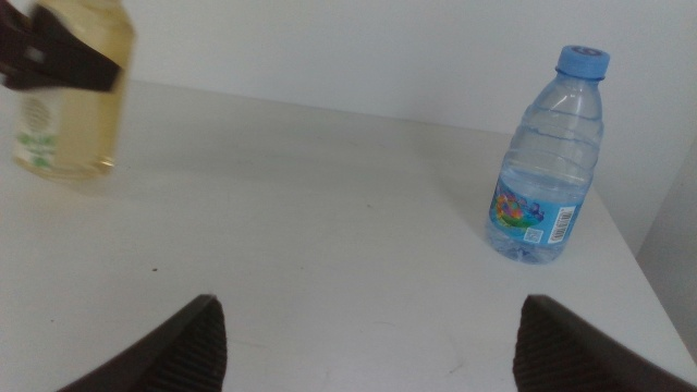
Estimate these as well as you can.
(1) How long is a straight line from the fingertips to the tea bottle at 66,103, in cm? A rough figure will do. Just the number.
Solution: 31
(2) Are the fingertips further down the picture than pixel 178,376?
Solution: no
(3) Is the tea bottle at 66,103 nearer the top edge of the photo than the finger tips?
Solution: yes
